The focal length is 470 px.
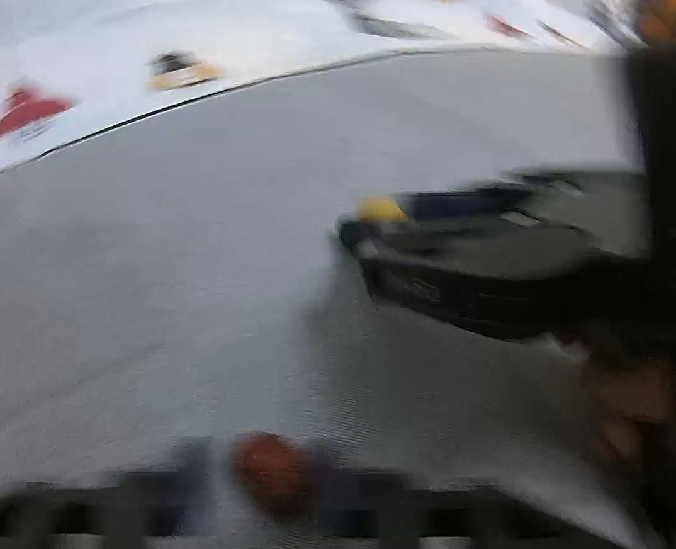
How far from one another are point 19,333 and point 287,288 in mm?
128

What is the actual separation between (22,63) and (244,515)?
0.406 m

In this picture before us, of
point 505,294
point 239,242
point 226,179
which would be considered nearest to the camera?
point 505,294

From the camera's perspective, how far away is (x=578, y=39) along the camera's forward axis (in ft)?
2.145

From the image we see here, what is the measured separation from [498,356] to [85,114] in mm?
338

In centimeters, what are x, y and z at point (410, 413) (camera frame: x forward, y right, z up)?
(17.2, 2.9, -5.2)

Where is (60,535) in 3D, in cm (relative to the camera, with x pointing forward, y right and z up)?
(6.1, -4.7, -4.4)

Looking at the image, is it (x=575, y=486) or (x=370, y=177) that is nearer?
(x=575, y=486)

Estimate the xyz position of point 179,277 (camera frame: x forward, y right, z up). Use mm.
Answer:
(211, -74, 0)

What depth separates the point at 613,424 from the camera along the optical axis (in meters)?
0.153

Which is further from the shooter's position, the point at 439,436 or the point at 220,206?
the point at 220,206

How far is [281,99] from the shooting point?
13.63 inches

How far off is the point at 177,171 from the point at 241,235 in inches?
2.92

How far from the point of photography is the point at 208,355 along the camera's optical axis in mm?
182

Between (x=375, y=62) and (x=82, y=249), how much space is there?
323mm

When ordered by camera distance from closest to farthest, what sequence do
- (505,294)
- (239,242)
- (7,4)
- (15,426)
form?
(505,294) → (15,426) → (239,242) → (7,4)

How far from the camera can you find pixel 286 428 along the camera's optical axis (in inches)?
6.41

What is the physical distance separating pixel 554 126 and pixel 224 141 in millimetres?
282

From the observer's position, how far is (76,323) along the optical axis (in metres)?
0.186

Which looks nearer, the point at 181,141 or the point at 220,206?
the point at 220,206

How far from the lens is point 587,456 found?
163 millimetres

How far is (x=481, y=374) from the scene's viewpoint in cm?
18.8

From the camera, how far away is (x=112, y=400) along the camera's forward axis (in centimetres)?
16.2
